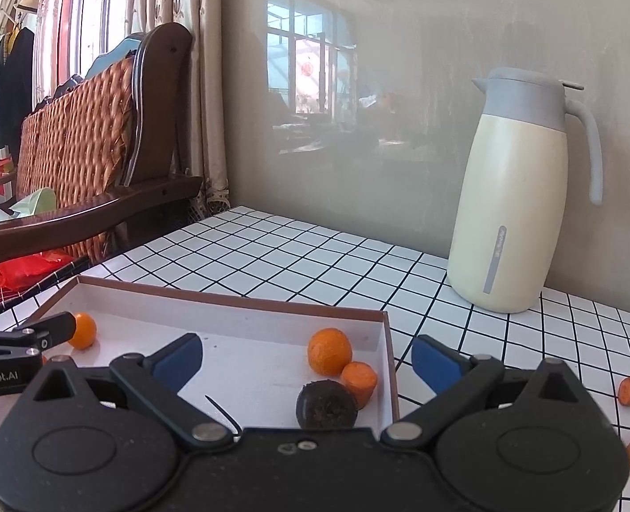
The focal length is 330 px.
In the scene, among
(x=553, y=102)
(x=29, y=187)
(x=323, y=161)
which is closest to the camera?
(x=553, y=102)

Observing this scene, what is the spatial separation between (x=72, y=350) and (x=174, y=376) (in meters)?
0.258

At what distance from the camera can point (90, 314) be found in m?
0.308

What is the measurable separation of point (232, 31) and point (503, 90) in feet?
1.812

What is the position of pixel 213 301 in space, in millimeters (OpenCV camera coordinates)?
(-92, 41, 290)

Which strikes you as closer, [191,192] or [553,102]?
[553,102]

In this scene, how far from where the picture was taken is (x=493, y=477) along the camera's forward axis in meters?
0.040

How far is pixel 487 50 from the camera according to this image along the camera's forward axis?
0.351 m

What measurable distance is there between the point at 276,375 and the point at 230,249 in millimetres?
266

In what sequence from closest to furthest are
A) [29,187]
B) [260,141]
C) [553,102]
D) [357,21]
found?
[553,102] < [357,21] < [260,141] < [29,187]

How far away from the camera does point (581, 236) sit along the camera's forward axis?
362 millimetres

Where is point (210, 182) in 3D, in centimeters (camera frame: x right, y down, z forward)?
(-22.3, -15.9, 67.3)

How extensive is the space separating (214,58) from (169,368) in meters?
0.663

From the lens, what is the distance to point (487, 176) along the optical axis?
0.311 m

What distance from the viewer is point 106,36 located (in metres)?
1.005

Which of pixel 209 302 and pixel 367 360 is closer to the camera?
pixel 367 360

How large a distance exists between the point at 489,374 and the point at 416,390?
7.66 inches

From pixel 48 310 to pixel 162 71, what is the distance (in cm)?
50.4

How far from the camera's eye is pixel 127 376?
0.071 metres

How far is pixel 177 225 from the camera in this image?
648mm

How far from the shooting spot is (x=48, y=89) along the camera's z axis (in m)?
1.207

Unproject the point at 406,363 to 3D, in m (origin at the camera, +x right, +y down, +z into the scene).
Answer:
(0.083, 0.097, 0.279)

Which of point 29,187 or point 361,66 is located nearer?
point 361,66
